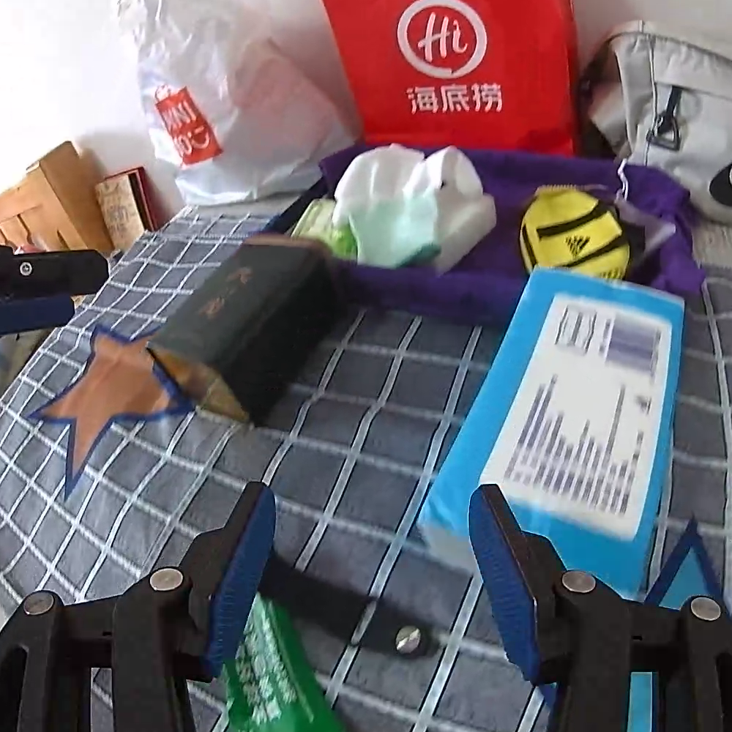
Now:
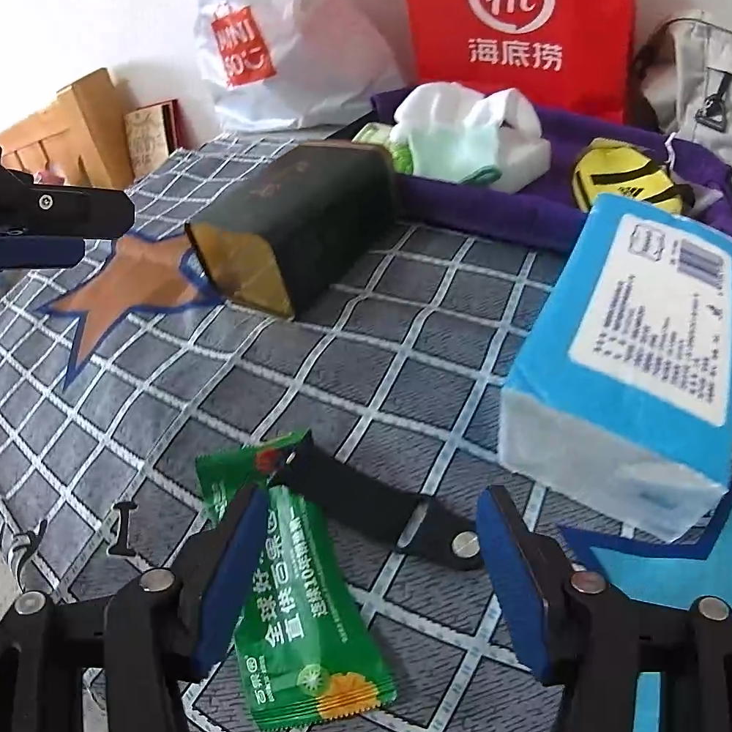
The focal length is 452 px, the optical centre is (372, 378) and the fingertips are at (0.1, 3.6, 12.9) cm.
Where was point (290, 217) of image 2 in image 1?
[236, 336]
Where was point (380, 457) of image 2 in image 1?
[334, 562]
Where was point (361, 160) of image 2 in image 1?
[300, 260]
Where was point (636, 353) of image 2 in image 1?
[547, 472]
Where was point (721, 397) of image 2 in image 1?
[637, 504]
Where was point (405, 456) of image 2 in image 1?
[355, 559]
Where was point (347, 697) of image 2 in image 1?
out of view
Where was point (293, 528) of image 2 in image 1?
[265, 628]
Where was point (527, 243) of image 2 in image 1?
[470, 320]
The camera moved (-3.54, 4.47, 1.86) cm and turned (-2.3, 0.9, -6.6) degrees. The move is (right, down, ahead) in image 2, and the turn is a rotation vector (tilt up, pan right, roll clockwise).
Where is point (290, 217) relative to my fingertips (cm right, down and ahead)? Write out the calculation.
Match in image 1: (236, 336)
Lens distortion: too large to triangulate
Depth ≈ 22.6 cm
Right of the camera ≈ -4.4 cm
Down from the camera ≈ -8.6 cm
Offset = (right, down, depth) − fingertips = (-4.4, -8.6, 22.6) − (0.1, 3.6, 12.9) = (-4.5, -12.2, 9.7) cm
Would the fingertips close on that exact spot? no
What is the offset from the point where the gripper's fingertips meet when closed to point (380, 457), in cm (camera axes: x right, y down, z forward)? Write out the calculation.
Match in image 1: (334, 562)
Lens distortion: too large to triangulate
Depth ≈ 19.6 cm
Right of the camera = (x − centre x) × depth / focal length = (380 − 372) × 19.6 / 452 = 0.3 cm
Down from the camera = (y − centre y) × depth / focal length = (457 − 378) × 19.6 / 452 = 3.4 cm
Offset = (right, down, depth) − fingertips = (0.3, 3.4, 19.6) − (0.1, 3.6, 12.9) = (0.2, -0.2, 6.7) cm
Would the fingertips close on that exact spot? no
